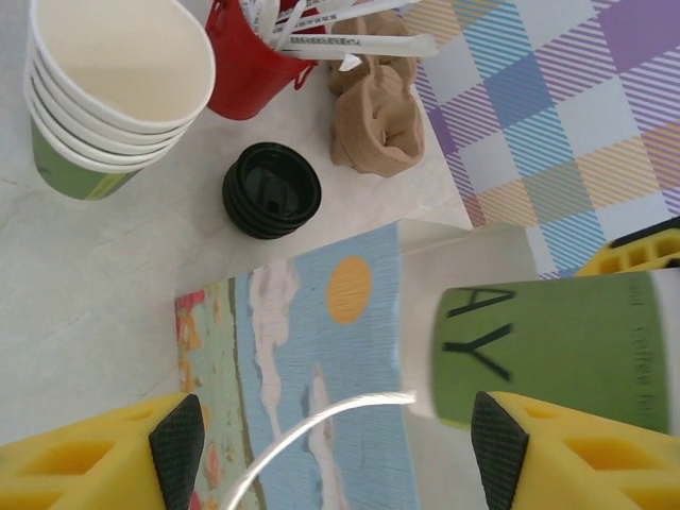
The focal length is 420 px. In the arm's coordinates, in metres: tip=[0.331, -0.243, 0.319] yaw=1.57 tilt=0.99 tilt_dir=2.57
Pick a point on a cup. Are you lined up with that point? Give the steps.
Cup: at (551, 339)
Going straight down, the gripper lands at: (82, 403)
Error right in the picture ≈ 0.099 m
Error up in the picture ≈ 0.023 m
Picture right, in the arm's axes = (cos(yaw), sin(yaw)) = (cos(1.57), sin(1.57)) = (0.001, 1.000)
Picture up, in the arm's axes = (-sin(yaw), cos(yaw)) = (-1.000, 0.001)
Move = error right · picture right + error up · picture up = 0.099 · (0.001, 1.000) + 0.023 · (-1.000, 0.001) = (-0.023, 0.099) m
Goal = tip + move = (0.331, -0.243) + (-0.023, 0.099) = (0.308, -0.144) m
Distance to move = √((-0.023)² + 0.099²) = 0.102 m
Lined up (within 0.02 m)? 0.102 ≥ 0.02, so no
